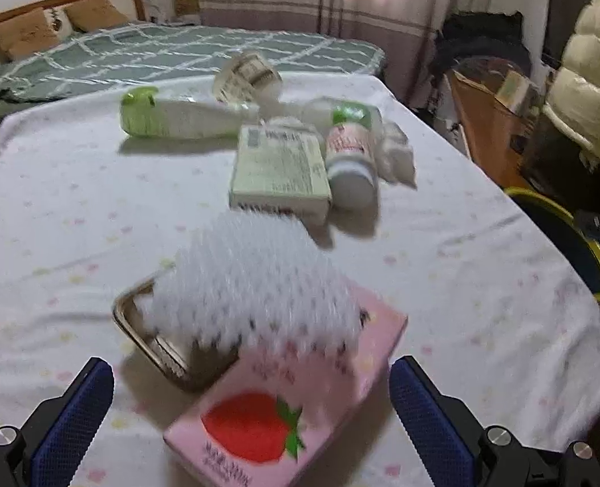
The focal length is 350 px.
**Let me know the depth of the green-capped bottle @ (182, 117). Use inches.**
13.5 in.

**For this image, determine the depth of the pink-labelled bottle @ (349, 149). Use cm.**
28.8 cm.

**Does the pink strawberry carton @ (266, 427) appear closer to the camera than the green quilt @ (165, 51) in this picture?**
Yes.

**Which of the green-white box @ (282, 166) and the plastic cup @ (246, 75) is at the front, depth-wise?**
The green-white box.

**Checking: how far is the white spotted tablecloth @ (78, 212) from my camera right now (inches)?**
10.3 in.

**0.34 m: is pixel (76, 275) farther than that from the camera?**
No.

